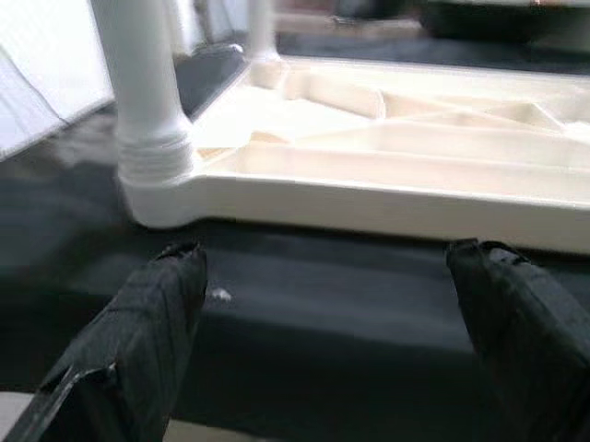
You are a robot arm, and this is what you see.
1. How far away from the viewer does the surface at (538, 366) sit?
6.8 cm.
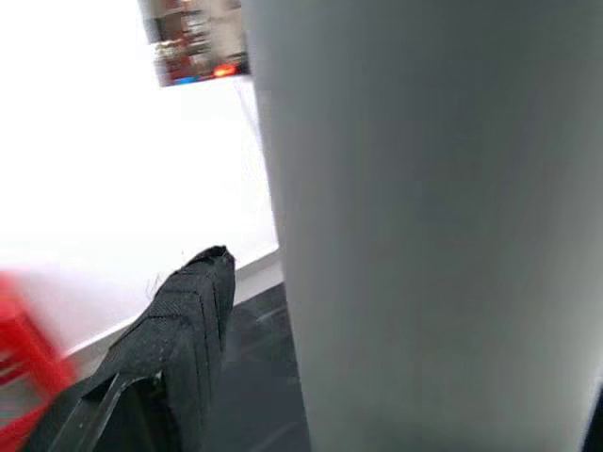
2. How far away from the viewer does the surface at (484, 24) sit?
3.7 cm.
